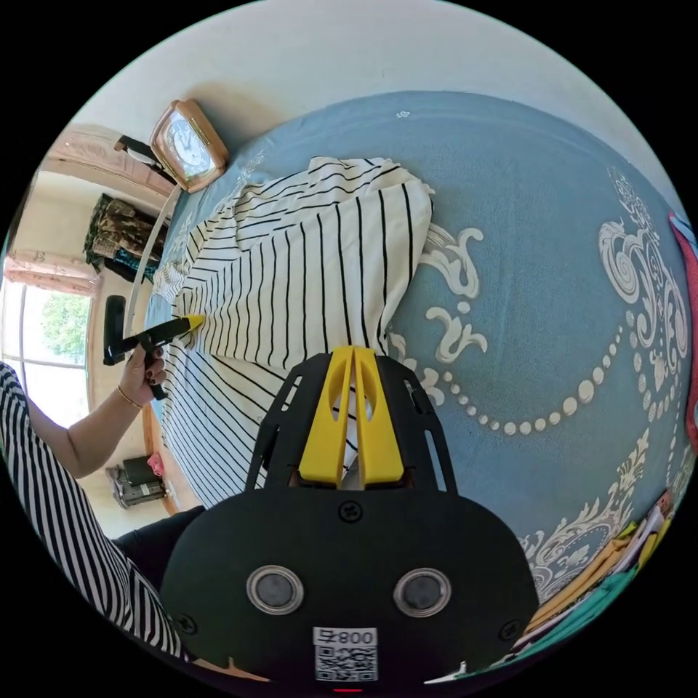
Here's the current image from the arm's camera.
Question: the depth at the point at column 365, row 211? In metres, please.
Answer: Around 0.169 metres.

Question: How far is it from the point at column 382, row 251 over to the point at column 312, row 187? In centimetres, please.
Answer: approx 14.9 centimetres

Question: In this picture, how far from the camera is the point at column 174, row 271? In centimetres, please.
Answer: Estimated at 38.2 centimetres.

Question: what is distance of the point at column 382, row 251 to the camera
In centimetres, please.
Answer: It's about 16.2 centimetres away.

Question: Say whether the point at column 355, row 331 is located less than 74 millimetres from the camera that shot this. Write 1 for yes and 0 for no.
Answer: 0

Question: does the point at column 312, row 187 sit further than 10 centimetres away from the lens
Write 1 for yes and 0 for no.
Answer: 1

